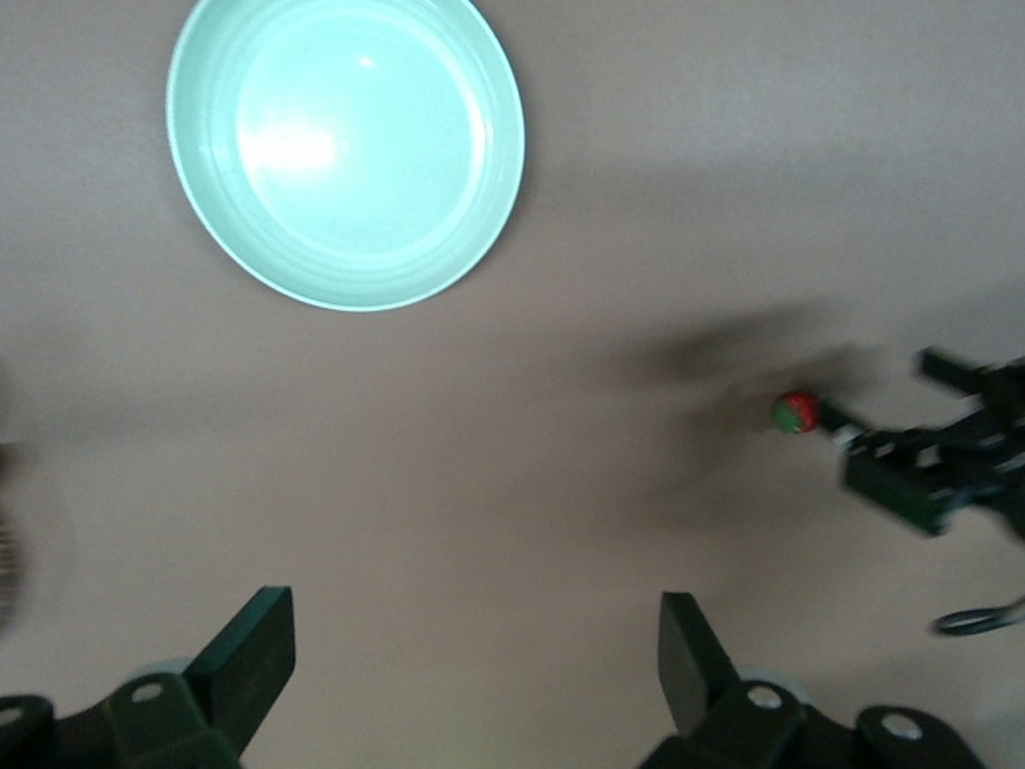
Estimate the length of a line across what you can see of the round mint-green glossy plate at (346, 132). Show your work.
Real size ≈ 19.8 cm
Edge pixels: (173, 155), (522, 155)
Apparent size = 522 - 173 = 349 px
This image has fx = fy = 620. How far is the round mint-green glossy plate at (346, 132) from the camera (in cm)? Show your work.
Depth = focal length × real size / apparent size = 620 × 19.8 / 349 = 35.2 cm
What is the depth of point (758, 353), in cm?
45.7
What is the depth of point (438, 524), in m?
0.47
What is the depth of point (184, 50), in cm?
32.9
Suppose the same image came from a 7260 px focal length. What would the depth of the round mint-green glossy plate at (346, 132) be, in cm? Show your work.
Depth = focal length × real size / apparent size = 7260 × 19.8 / 349 = 411.9 cm
